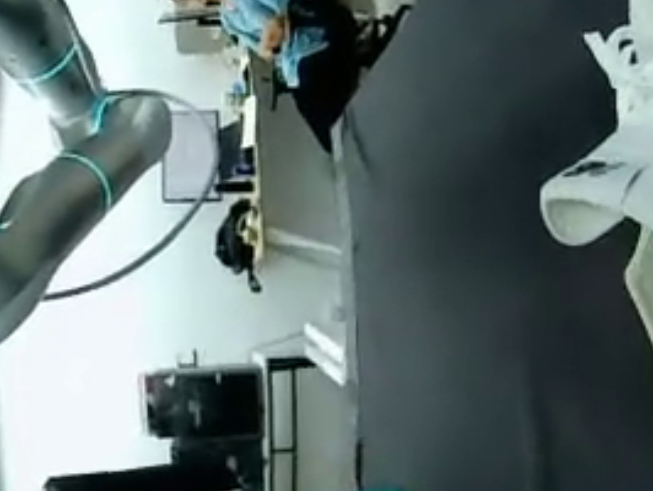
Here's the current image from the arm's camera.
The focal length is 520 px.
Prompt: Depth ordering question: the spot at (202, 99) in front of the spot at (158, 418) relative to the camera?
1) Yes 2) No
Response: 2) No

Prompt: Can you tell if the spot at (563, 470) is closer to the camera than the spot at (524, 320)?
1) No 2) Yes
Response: 2) Yes

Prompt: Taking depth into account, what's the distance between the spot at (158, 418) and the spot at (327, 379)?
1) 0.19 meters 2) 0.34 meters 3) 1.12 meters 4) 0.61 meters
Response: 3) 1.12 meters

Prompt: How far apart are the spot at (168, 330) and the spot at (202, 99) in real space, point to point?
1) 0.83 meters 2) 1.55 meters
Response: 2) 1.55 meters

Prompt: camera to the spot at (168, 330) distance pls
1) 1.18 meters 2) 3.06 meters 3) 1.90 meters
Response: 2) 3.06 meters

